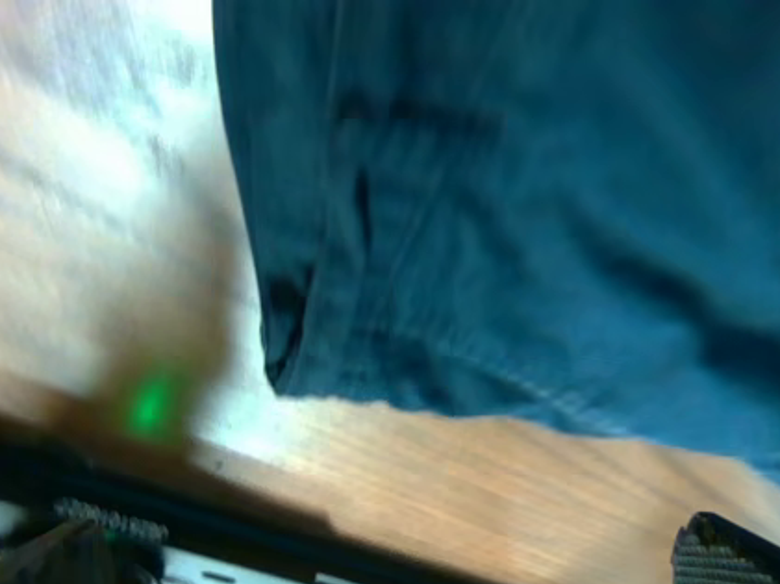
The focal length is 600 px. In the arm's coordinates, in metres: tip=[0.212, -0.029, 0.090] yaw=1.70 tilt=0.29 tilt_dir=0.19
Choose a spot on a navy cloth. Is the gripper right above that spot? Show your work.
Navy cloth: at (614, 210)
Where the gripper would land: (385, 206)
Offset right in the image ≈ 0.066 m
Offset up in the image ≈ 0.001 m
Image right, in the arm's axes = (cos(yaw), sin(yaw)) = (cos(1.70), sin(1.70)) = (-0.129, 0.992)
Image up, in the arm's axes = (-sin(yaw), cos(yaw)) = (-0.992, -0.129)
Move = offset right × image right + offset up × image up = 0.066 × (-0.129, 0.992) + 0.001 × (-0.992, -0.129) = (-0.010, 0.065) m
New position = tip + move = (0.212, -0.029) + (-0.010, 0.065) = (0.202, 0.036) m
Length of the move = √((-0.010)² + 0.065²) = 0.066 m
Lined up (within 0.02 m)? 0.066 ≥ 0.02, so no
